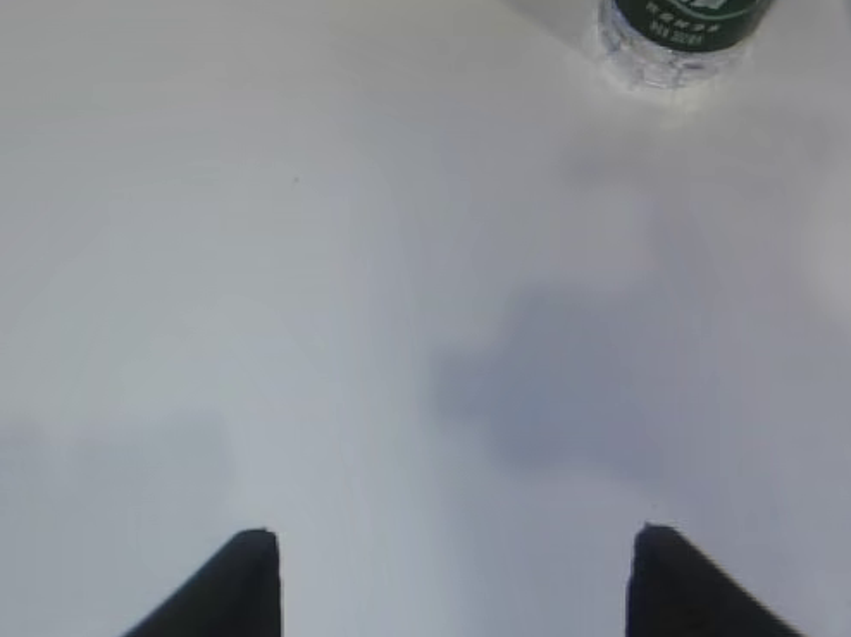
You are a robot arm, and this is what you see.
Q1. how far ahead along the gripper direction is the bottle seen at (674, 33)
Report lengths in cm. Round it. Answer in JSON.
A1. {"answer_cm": 22}

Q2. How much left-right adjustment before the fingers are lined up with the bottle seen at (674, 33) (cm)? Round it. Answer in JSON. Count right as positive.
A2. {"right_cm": 8}

